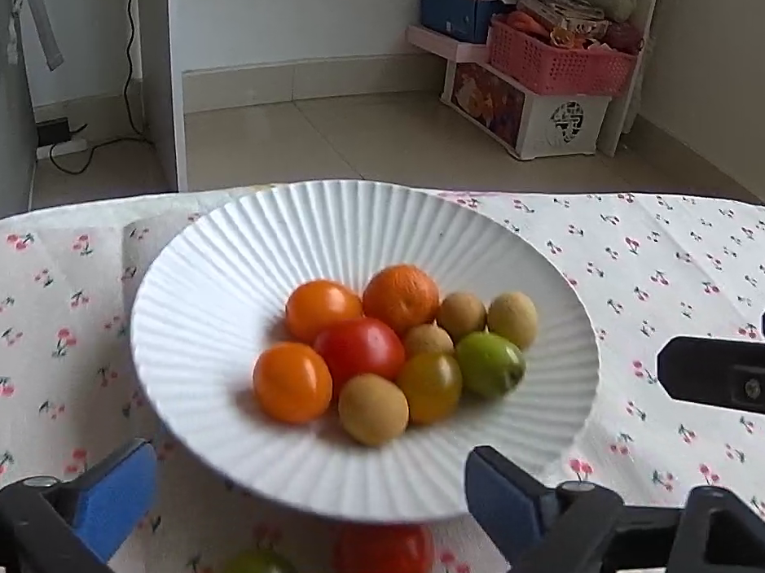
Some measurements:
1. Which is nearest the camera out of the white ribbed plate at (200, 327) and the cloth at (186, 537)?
the cloth
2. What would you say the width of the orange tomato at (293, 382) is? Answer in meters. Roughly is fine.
about 0.03 m
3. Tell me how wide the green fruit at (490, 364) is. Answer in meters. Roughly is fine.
about 0.03 m
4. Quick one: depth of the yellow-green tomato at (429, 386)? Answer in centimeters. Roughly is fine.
about 24 cm
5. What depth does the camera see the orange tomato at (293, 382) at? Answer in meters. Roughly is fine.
about 0.23 m
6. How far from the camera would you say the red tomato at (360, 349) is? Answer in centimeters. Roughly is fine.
about 25 cm
